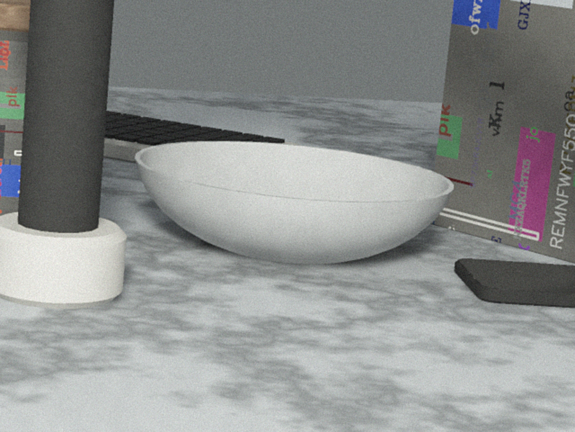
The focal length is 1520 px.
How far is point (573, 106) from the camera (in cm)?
93.6
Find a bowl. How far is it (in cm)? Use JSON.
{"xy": [288, 217], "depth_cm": 81.7}
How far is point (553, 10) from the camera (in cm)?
94.1
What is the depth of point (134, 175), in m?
1.101
